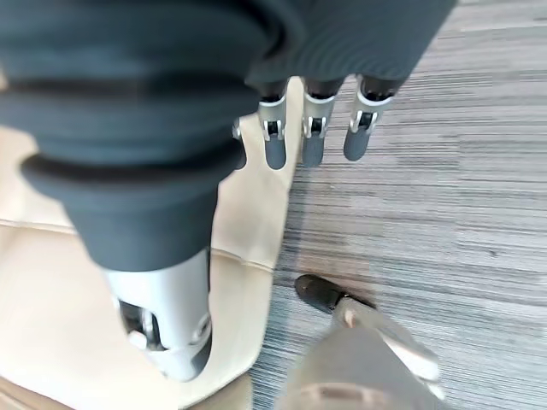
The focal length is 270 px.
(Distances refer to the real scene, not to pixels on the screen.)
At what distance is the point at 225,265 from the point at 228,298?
46 millimetres

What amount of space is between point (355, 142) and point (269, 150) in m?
0.055

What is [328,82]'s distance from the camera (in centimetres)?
10.7

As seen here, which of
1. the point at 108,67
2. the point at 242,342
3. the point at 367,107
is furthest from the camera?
the point at 242,342

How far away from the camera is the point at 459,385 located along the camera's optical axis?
0.503m

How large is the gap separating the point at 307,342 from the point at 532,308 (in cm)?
43.1

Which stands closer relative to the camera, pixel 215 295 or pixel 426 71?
pixel 215 295

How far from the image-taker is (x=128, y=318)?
0.215 feet

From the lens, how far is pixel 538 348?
0.479 meters

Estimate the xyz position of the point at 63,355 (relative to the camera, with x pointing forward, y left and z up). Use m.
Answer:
(0.345, 0.252, -0.177)

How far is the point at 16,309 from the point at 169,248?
492 mm

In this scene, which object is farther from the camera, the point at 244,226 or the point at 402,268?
the point at 402,268

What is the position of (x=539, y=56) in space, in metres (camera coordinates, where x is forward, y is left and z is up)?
(0.607, -0.647, 0.374)

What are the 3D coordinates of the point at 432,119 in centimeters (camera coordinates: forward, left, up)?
(64.5, -41.0, 23.6)

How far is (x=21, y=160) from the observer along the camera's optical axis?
5.1cm

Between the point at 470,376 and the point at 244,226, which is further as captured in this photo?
the point at 470,376

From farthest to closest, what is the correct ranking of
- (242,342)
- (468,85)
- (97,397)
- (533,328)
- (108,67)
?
(468,85) > (533,328) > (242,342) > (97,397) > (108,67)

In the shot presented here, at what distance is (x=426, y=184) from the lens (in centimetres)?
61.0

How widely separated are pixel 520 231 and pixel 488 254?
7.6cm

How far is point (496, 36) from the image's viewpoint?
65.1 centimetres

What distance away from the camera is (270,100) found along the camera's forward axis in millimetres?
128

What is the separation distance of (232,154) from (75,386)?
41.7cm

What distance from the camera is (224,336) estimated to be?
0.357 m
